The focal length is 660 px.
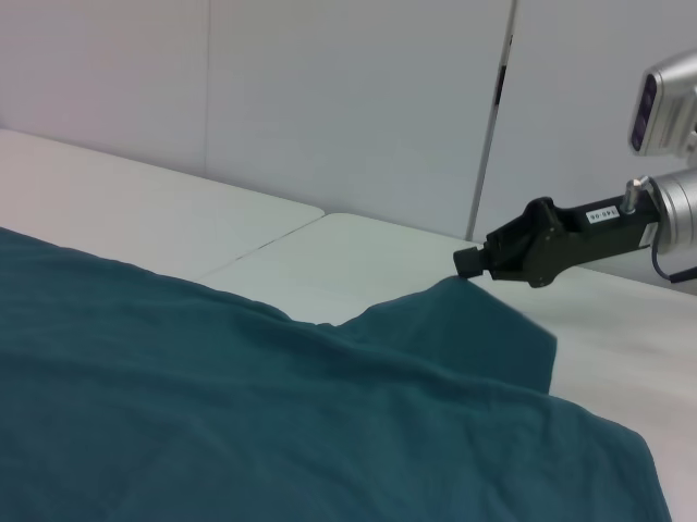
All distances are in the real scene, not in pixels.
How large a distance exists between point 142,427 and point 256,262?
0.295 m

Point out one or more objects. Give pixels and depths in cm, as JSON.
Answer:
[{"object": "shirt", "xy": [272, 414], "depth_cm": 41.9}]

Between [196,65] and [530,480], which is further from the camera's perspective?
[196,65]

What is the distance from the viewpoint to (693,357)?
581 millimetres

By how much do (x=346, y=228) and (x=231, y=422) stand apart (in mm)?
431

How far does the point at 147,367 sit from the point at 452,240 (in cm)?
45.6

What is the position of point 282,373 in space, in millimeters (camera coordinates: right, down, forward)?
(-41, 76, 464)

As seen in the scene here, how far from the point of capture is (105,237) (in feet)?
2.239

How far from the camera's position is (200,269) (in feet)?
2.085

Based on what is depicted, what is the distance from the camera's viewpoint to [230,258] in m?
0.672

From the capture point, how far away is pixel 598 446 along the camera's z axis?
41.8cm

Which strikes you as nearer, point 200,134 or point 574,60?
point 574,60

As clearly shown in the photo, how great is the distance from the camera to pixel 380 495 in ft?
1.188

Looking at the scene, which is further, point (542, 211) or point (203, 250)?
point (203, 250)

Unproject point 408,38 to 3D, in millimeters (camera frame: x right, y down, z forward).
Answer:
(79, -266, 779)

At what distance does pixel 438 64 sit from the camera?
0.774 meters

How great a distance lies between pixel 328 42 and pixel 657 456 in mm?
597

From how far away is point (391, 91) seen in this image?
806 mm
